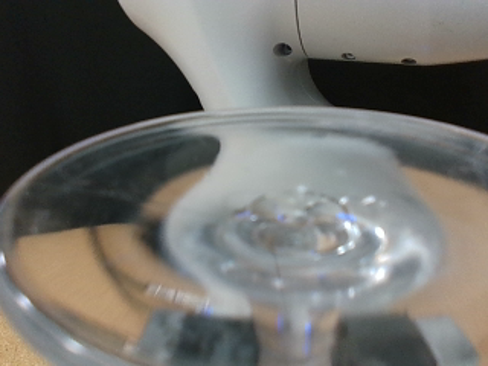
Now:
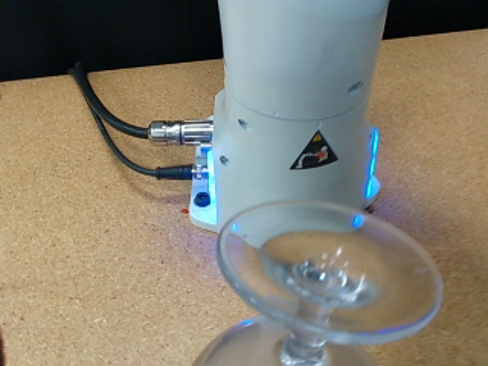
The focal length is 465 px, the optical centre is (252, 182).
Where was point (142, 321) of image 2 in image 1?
out of view
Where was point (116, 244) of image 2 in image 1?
out of view
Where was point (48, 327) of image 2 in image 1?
out of view
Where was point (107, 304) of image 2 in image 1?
out of view
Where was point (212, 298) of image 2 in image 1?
out of view
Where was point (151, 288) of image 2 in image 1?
out of view
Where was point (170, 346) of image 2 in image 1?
out of view
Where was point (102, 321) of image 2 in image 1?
out of view
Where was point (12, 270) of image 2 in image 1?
out of view
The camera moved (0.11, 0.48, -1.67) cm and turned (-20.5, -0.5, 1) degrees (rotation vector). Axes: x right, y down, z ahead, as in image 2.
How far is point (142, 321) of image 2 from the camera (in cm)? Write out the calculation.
Same point in image 1: out of view, so can't triangulate
Estimated depth ~ 36.6 cm
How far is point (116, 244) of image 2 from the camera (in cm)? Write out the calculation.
Same point in image 1: out of view, so can't triangulate
Estimated depth ~ 41.8 cm
